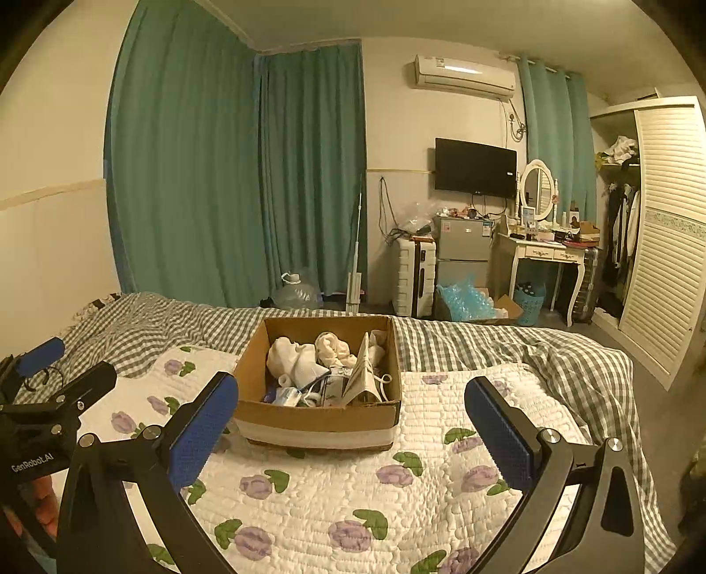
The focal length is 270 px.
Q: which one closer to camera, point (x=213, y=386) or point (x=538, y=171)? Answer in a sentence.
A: The nearer one is point (x=213, y=386).
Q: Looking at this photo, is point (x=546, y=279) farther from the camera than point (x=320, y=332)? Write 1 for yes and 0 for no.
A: 1
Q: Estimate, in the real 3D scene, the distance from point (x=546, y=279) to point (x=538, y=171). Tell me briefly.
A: Straight line: 3.2 feet.
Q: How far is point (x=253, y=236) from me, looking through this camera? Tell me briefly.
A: 6.9 feet.
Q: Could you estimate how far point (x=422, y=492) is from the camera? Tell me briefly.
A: Maybe 0.9 feet.
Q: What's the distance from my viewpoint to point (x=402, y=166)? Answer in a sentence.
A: I'd estimate 6.5 feet.
